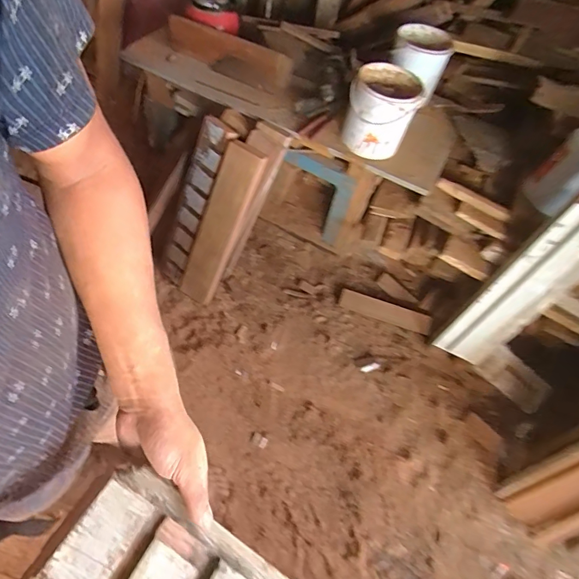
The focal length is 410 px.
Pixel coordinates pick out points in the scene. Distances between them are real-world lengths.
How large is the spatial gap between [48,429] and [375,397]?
1.208m

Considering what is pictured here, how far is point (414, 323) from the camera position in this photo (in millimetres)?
1533

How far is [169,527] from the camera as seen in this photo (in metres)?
0.390

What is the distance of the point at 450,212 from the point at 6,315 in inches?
48.36

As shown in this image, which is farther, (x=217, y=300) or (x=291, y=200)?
(x=291, y=200)

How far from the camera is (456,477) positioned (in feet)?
4.417

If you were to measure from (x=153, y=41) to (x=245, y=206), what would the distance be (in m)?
0.687

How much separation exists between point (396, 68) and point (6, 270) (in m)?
1.124

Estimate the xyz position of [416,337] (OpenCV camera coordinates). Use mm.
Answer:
(451, 165, 1522)

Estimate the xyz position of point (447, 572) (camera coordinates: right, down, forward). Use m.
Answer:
(0.436, 0.783, 1.244)

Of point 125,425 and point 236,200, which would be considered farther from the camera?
point 236,200

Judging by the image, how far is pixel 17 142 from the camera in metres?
0.264

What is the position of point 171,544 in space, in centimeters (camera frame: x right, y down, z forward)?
(-10.9, 23.2, 38.7)

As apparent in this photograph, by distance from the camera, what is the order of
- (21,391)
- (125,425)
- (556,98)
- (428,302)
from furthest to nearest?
1. (428,302)
2. (556,98)
3. (125,425)
4. (21,391)

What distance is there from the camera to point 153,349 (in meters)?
0.403

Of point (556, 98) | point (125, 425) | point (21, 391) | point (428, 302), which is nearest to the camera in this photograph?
point (21, 391)

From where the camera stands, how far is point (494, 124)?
1345 mm

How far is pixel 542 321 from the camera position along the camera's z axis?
131.1 cm

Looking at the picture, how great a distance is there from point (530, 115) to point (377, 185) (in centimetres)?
49.5

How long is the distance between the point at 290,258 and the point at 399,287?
42.6 centimetres

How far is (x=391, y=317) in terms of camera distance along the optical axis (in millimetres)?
1545

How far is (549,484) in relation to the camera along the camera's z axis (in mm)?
1303
